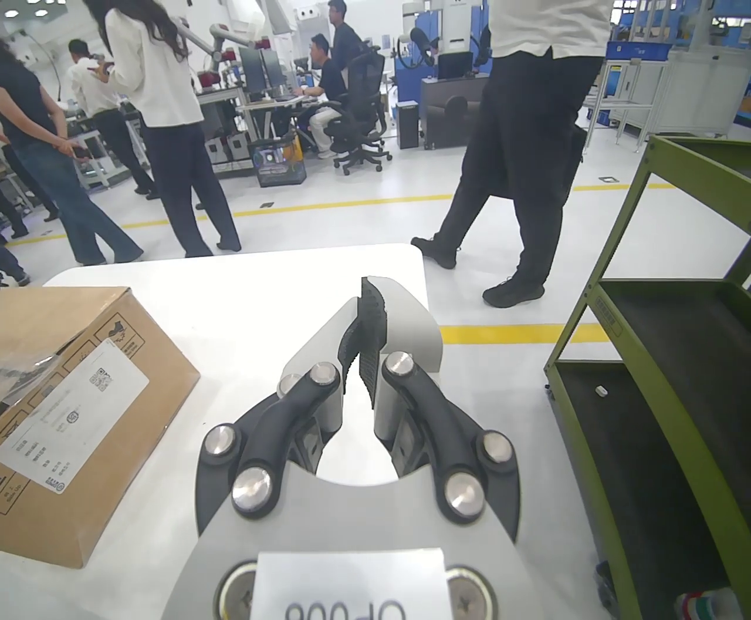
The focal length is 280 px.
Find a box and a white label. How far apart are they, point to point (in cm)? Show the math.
Box: pixel (95, 384), depth ≈ 27.0 cm
White label: pixel (61, 446), depth ≈ 23.7 cm
Difference across the image ≈ 5.1 cm
Depth difference = 27.0 - 23.7 = 3.3 cm
Distance = √(difference across the image² + depth difference²) = √(5.1² + 3.3²) = 6.1 cm
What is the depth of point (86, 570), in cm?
24.0
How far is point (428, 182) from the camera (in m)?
2.517
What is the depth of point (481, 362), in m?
1.091
